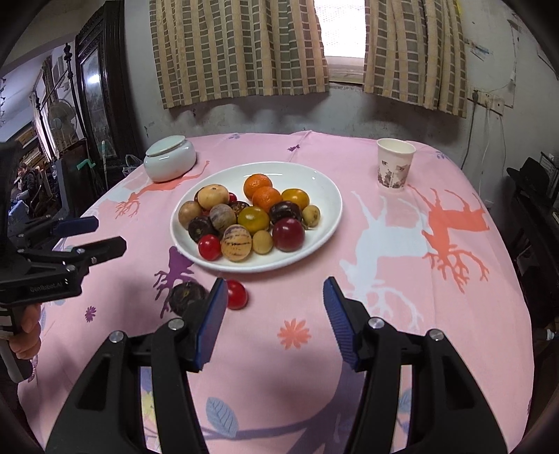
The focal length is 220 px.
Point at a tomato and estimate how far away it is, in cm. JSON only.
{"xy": [236, 294], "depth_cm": 21.3}
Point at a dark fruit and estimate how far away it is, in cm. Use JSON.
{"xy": [186, 297], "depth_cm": 21.2}
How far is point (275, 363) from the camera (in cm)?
17.3
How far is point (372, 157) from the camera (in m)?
0.435
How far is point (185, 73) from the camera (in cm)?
80.6
